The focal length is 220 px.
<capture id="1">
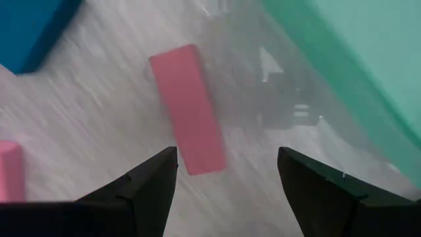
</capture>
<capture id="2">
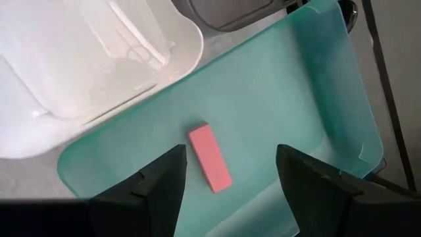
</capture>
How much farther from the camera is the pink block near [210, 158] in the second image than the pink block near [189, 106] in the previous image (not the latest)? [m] 0.101 m
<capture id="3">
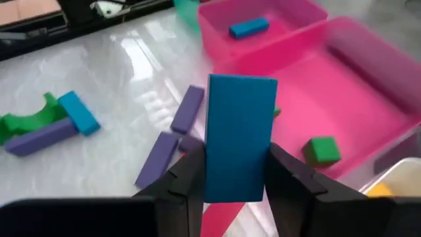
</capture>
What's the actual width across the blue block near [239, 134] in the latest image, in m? roughly 0.029 m
